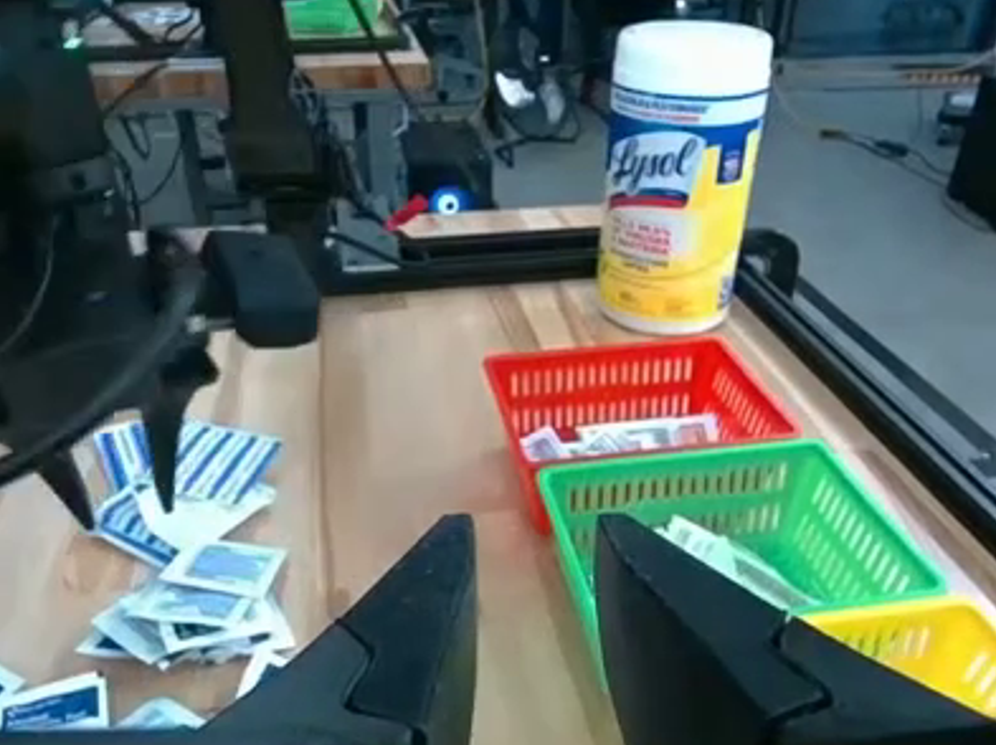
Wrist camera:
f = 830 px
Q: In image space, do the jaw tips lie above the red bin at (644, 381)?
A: No.
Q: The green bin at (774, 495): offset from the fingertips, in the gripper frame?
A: You'd move 14.6 cm right, 13.5 cm down and 29.7 cm forward.
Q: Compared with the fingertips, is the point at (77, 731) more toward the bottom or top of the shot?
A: The point at (77, 731) is nearer the bottom of the shot than the fingertips.
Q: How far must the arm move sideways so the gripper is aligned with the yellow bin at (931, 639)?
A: That's 17.6 cm right.
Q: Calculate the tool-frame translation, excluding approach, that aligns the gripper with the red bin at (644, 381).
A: Aligning the claw with the red bin at (644, 381) in the gripper's own frame takes 9.5 cm right and 10.6 cm down.
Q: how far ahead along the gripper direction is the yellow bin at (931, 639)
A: Roughly 18.7 cm ahead of the tips.
